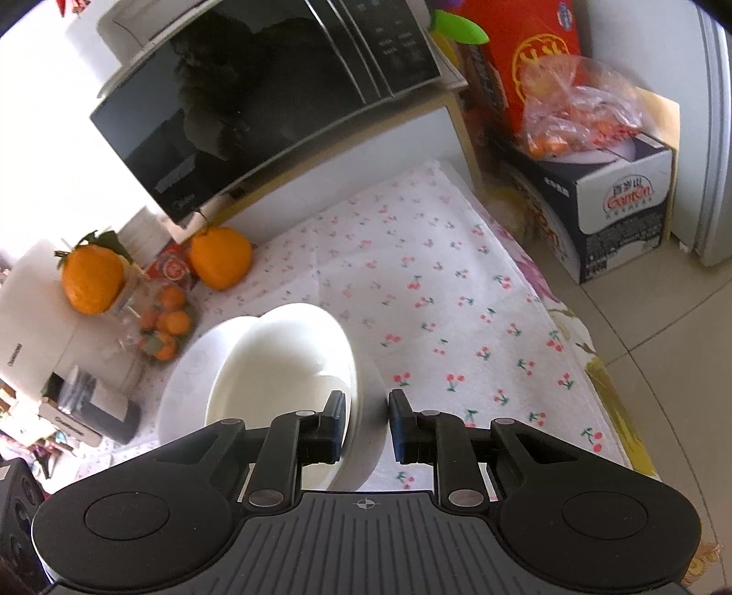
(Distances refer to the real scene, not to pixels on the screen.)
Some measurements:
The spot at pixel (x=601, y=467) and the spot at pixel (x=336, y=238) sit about 42.7 cm from each other.
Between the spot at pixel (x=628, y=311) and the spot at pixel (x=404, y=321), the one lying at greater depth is the spot at pixel (x=628, y=311).
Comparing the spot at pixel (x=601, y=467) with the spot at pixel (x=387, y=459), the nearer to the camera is the spot at pixel (x=601, y=467).
